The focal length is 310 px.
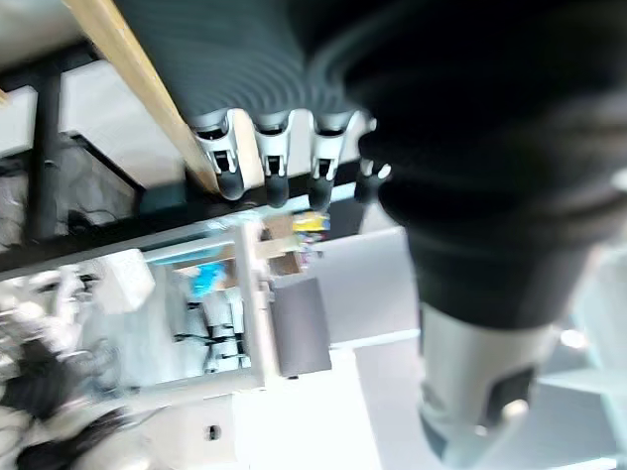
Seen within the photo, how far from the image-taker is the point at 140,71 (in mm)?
191

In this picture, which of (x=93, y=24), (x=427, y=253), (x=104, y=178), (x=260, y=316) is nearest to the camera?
(x=427, y=253)

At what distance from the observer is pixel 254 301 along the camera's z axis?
3.035 feet

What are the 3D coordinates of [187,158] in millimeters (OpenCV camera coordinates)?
(-91, -55, 229)

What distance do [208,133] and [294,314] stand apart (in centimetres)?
105.2

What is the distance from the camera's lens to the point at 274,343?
1.05 meters

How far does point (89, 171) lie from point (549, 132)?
149.7 cm

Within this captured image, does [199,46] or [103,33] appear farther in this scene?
[103,33]

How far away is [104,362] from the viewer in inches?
41.05

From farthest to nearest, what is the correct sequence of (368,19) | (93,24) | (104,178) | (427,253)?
(104,178)
(93,24)
(427,253)
(368,19)

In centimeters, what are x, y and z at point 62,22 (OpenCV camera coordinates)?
(-25.7, -21.7, 32.8)

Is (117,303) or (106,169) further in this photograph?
(106,169)

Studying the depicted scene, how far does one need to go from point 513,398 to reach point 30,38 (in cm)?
49.7

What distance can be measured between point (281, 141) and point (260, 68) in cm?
9.0

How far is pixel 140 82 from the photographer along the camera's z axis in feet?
0.65

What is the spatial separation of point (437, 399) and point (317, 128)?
0.432ft

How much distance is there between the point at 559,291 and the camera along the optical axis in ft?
0.21

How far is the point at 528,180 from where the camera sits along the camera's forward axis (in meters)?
0.05

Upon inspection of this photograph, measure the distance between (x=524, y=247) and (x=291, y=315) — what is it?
1.12m

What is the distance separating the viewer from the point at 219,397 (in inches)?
39.31

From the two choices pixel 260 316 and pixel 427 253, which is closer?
pixel 427 253

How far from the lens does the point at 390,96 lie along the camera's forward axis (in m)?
0.06

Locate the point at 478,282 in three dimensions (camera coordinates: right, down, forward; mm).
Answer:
(36, 10, 65)
